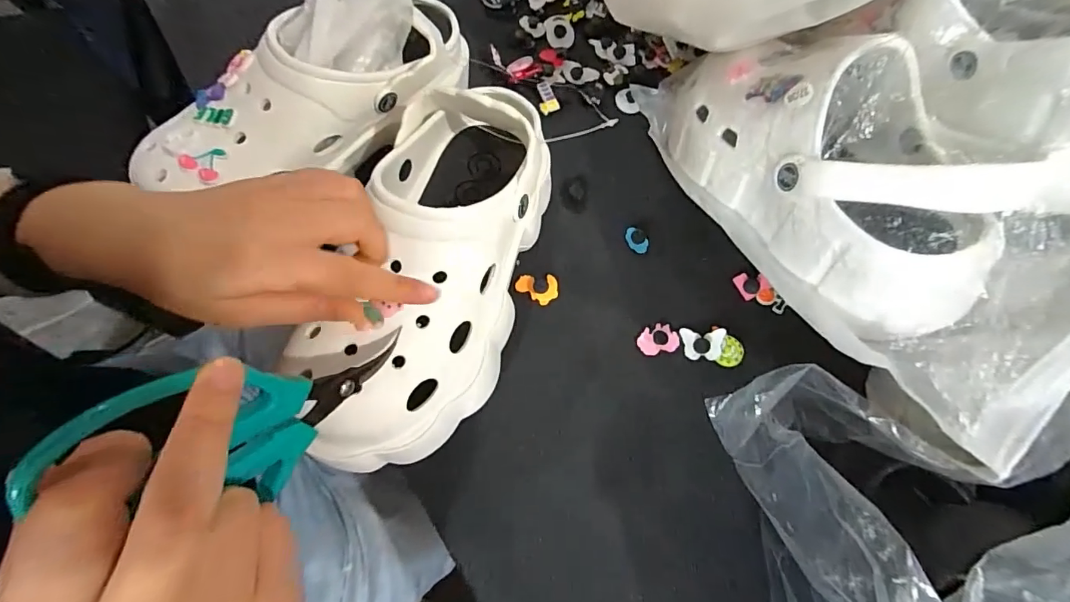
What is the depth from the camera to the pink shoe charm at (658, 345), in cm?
34.8
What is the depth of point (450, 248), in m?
0.249
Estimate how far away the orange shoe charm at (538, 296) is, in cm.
35.7
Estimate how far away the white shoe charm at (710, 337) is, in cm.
34.3
